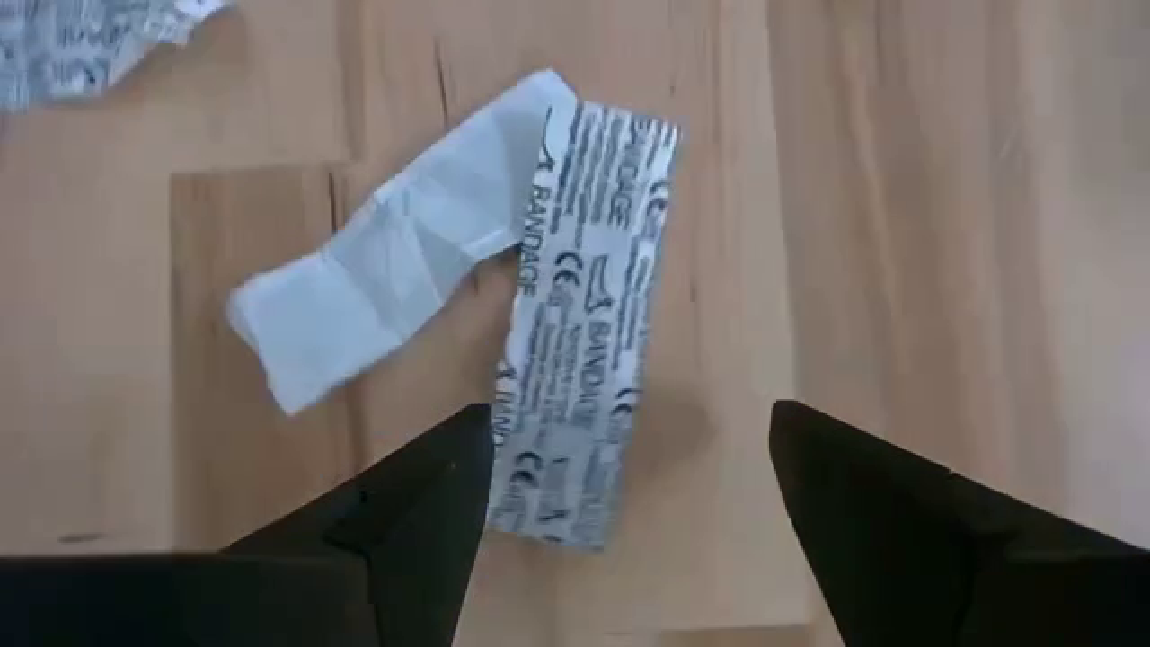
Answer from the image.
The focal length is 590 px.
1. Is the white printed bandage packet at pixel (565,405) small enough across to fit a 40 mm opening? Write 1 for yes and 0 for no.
1
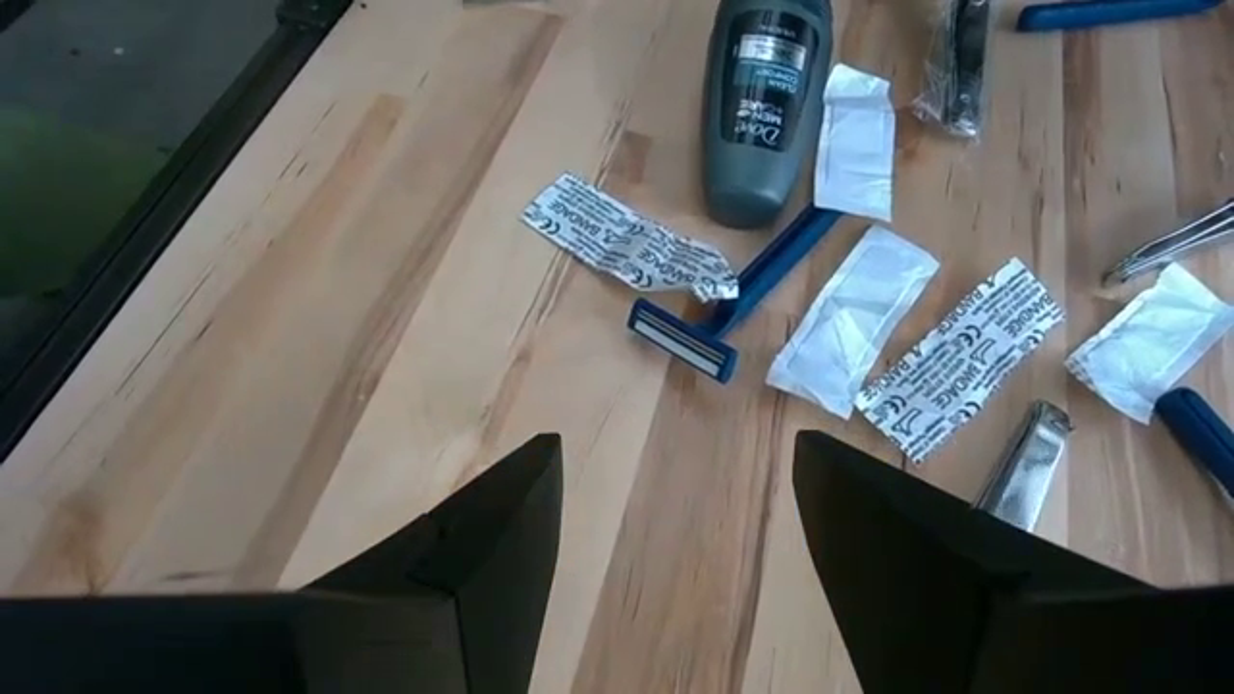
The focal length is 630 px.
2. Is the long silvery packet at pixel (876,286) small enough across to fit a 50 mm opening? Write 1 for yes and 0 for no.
1
